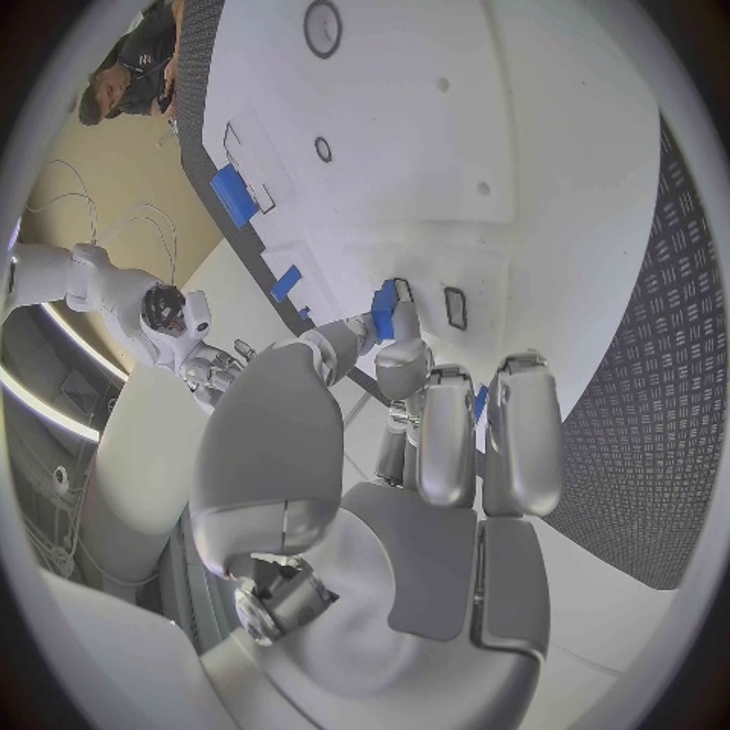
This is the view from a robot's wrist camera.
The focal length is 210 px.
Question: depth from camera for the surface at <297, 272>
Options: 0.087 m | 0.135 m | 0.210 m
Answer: 0.210 m

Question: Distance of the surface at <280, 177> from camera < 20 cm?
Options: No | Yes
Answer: Yes

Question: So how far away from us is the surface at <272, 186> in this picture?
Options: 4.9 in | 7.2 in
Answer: 4.9 in

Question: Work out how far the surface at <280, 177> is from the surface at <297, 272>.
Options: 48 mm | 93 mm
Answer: 93 mm

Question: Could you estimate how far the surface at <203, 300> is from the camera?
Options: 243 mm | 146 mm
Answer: 243 mm

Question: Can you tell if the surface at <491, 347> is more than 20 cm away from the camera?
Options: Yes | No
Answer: No

